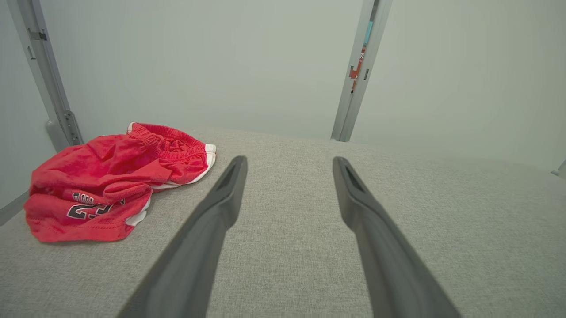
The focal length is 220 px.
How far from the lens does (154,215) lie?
0.25 meters

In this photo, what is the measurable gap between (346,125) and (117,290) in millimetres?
748

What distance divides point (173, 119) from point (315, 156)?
608mm

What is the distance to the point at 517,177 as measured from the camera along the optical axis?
1.455 feet

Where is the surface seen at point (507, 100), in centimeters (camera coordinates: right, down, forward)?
(79.0, -18.3, 72.9)

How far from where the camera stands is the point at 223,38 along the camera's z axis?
2.147ft

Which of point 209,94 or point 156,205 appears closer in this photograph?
point 156,205

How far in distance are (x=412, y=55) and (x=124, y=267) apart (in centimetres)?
83.6

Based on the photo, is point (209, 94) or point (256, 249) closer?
point (256, 249)

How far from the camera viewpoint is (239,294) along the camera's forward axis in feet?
0.61

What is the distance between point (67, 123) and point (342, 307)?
3.501 feet

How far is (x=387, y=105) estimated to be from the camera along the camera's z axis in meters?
0.75

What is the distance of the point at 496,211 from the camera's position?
1.050 ft

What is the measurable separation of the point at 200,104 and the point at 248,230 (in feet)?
2.05

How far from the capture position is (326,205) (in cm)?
28.6

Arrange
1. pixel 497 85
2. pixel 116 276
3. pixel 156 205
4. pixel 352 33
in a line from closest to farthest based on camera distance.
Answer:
1. pixel 116 276
2. pixel 156 205
3. pixel 352 33
4. pixel 497 85

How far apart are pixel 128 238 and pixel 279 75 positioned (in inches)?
24.05

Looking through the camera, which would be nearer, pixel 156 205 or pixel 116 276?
pixel 116 276

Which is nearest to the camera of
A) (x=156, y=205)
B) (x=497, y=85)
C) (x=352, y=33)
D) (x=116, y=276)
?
(x=116, y=276)

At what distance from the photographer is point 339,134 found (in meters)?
0.81

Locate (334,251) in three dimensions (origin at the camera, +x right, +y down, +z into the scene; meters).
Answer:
(0.055, 0.107, 0.230)

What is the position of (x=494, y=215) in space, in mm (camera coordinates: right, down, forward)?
(314, 95, 310)

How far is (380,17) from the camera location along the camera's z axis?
0.62 metres
